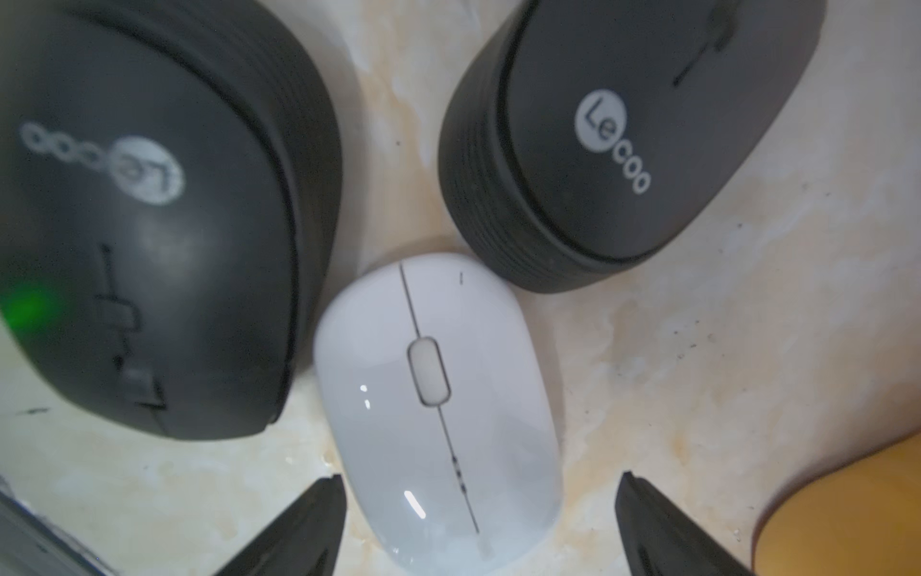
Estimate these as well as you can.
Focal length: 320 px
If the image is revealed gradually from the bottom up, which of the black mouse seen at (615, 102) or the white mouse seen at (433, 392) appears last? the black mouse
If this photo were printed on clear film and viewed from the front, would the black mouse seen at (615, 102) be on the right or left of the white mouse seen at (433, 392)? right
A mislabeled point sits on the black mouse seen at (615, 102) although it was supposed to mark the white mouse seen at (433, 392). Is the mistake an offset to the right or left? right
